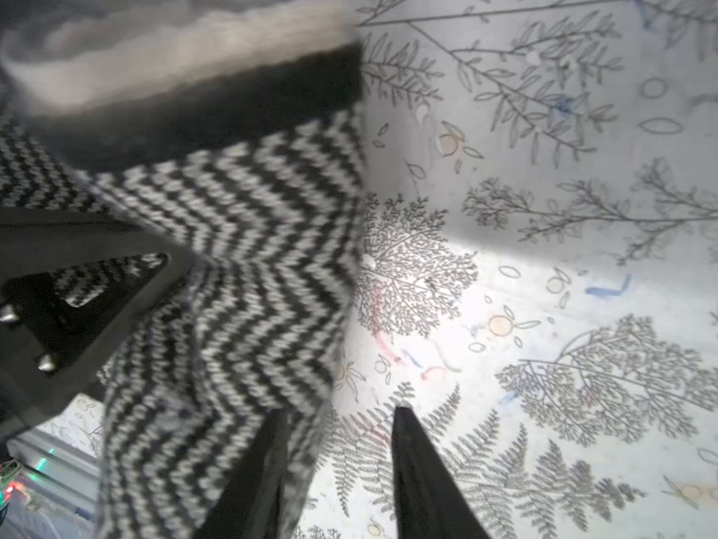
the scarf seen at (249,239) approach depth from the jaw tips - 1.4 in
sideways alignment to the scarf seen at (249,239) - left: 1.2 in
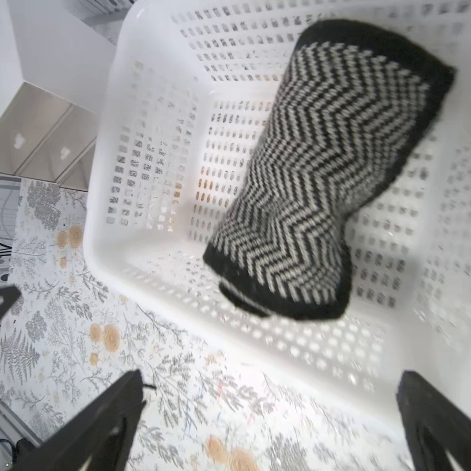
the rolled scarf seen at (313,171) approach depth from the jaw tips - 4.8 in
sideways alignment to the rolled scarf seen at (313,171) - right: 1.1 in
